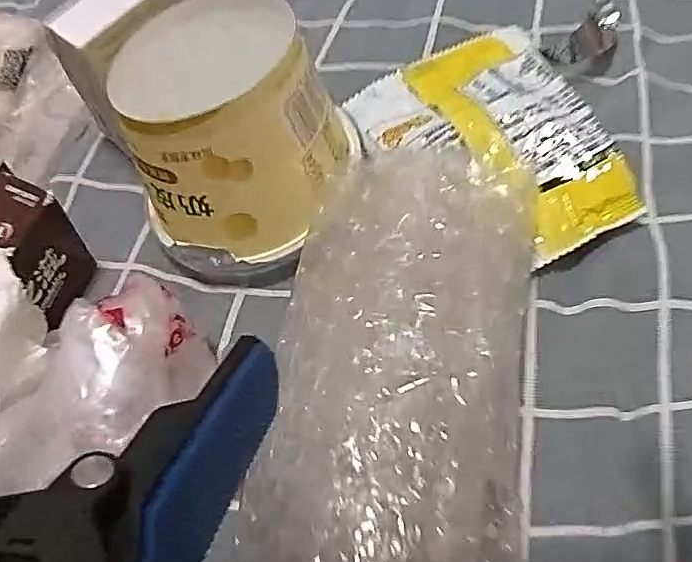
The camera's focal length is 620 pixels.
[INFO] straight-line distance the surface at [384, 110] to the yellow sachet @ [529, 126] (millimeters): 58
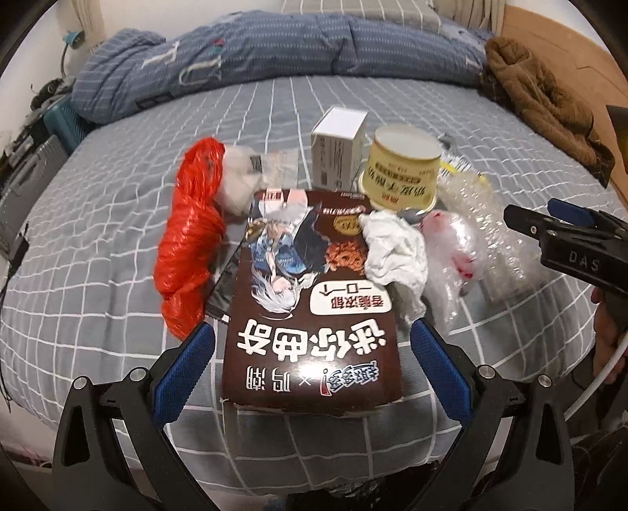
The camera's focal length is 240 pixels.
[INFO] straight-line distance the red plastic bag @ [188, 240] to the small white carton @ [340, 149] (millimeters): 148
